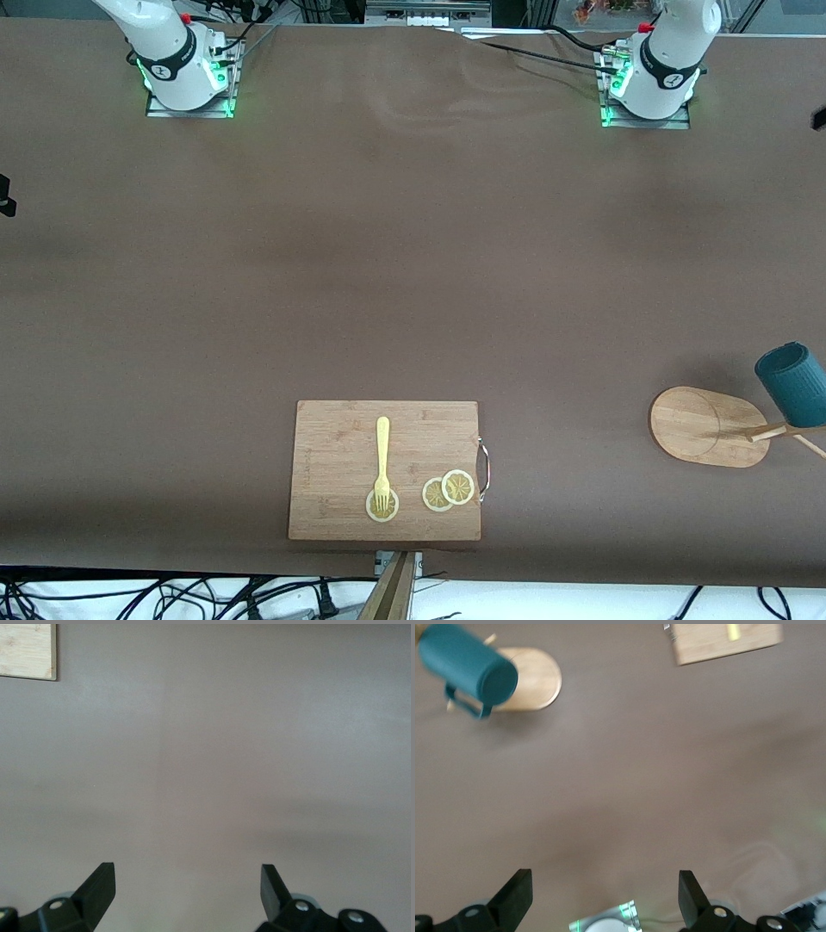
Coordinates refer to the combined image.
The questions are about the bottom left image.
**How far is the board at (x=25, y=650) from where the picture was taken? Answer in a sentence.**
Along the camera's viewing axis, the board at (x=25, y=650) is 0.515 m out.

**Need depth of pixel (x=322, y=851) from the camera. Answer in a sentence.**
Pixel (x=322, y=851) has a depth from the camera of 0.575 m.

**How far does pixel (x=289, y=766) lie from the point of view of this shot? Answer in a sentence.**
From where the picture was taken, pixel (x=289, y=766) is about 0.544 m away.

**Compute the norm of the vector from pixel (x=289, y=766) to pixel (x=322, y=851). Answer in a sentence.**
The estimated distance from pixel (x=322, y=851) to pixel (x=289, y=766) is 0.218 m.

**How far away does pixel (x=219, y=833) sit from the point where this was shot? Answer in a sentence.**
The depth of pixel (x=219, y=833) is 0.574 m.

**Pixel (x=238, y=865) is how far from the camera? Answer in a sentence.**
The camera's distance to pixel (x=238, y=865) comes out to 0.586 m.

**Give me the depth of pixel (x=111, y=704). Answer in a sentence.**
The camera sees pixel (x=111, y=704) at a depth of 0.531 m.

